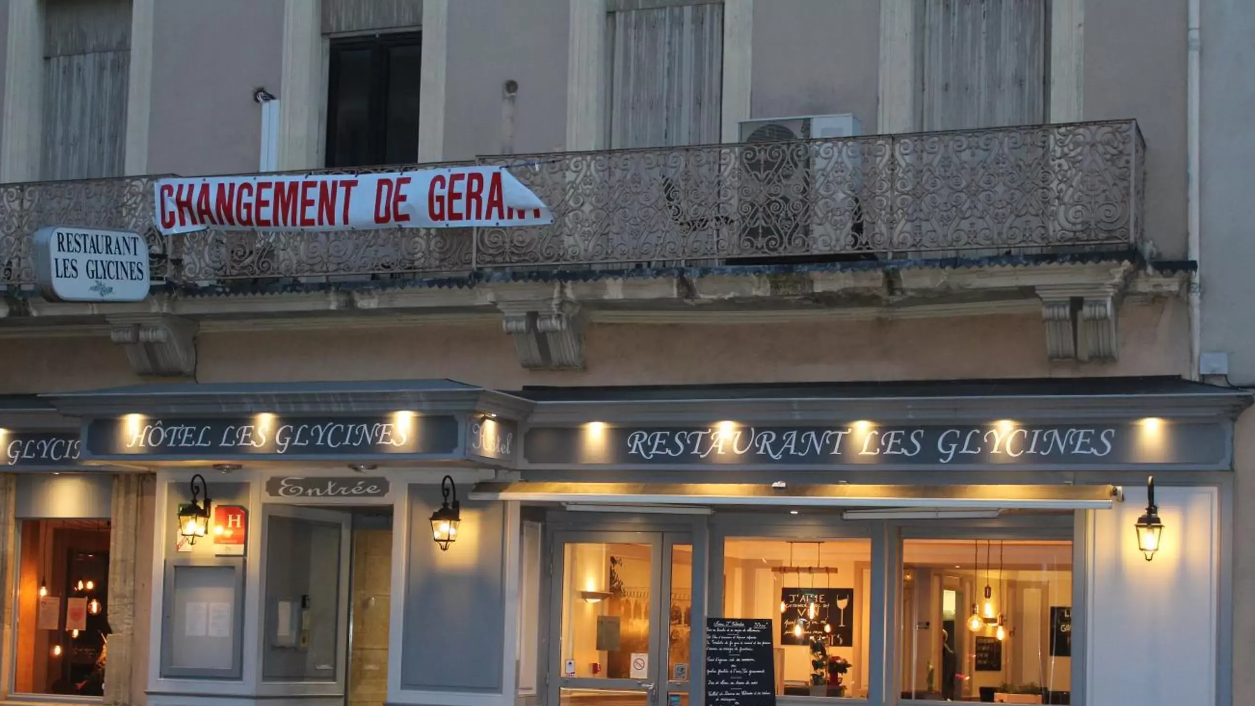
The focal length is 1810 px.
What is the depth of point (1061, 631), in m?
14.109
